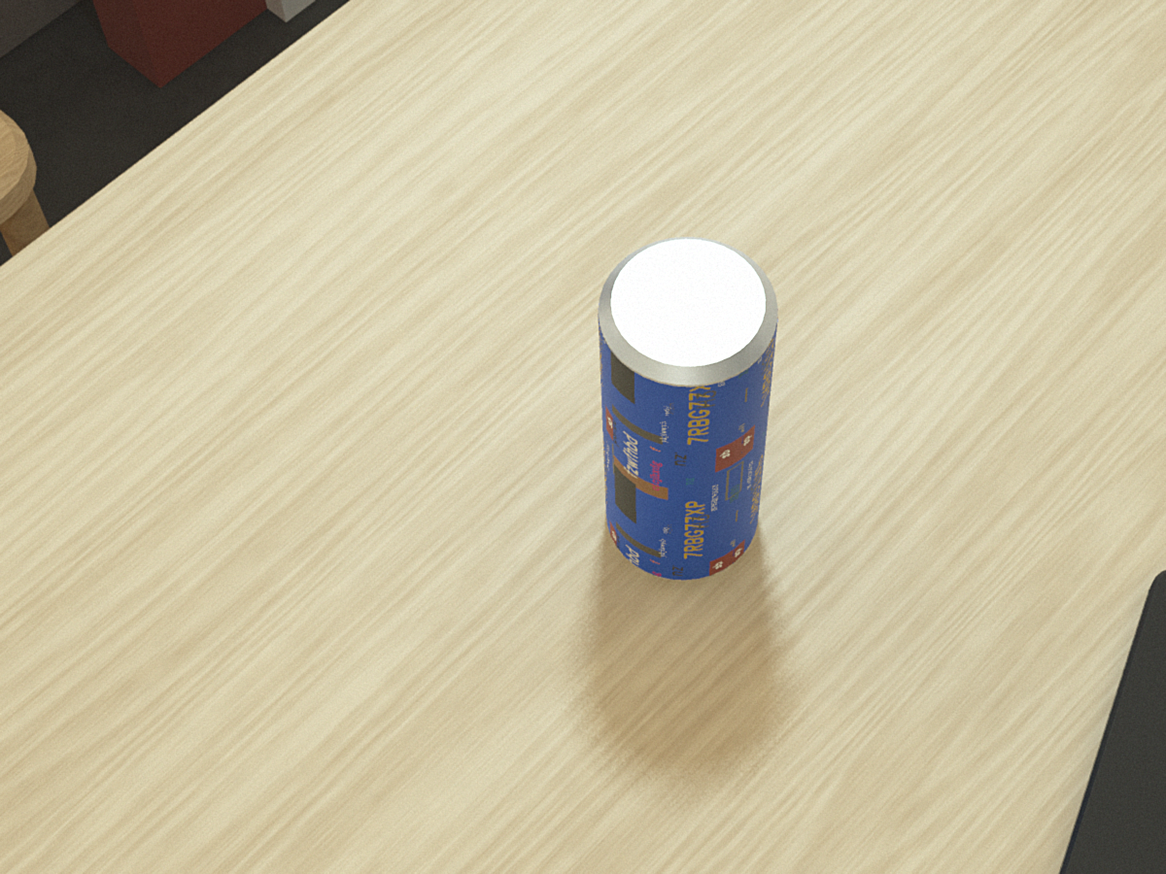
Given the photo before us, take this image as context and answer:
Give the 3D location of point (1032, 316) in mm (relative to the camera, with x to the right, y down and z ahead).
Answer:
(167, -45, 734)

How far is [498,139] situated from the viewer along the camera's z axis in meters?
0.784

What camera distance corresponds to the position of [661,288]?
0.582 metres

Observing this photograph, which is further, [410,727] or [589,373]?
[589,373]

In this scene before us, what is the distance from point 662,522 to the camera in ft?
2.112

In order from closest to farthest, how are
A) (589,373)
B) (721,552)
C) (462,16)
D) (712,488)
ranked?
(712,488) → (721,552) → (589,373) → (462,16)

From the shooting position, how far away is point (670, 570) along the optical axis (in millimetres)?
671

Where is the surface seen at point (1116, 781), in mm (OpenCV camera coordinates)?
(171, 110, 632)

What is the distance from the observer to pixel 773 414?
2.347 ft

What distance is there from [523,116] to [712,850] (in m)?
0.312

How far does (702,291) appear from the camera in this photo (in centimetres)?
58.1

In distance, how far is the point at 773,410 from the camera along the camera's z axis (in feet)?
2.350

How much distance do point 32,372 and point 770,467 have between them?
275 millimetres

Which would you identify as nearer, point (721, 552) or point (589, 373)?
point (721, 552)

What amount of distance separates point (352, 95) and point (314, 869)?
0.322m

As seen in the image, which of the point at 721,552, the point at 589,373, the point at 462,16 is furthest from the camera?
the point at 462,16

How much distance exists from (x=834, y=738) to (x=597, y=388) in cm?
15.8

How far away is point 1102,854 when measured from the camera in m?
0.620

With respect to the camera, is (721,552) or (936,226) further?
(936,226)

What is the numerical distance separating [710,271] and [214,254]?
0.825ft

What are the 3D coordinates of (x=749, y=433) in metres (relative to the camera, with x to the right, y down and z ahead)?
(0.051, -0.001, 0.609)

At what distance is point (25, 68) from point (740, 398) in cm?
140.2

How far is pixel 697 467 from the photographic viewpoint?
61.1cm
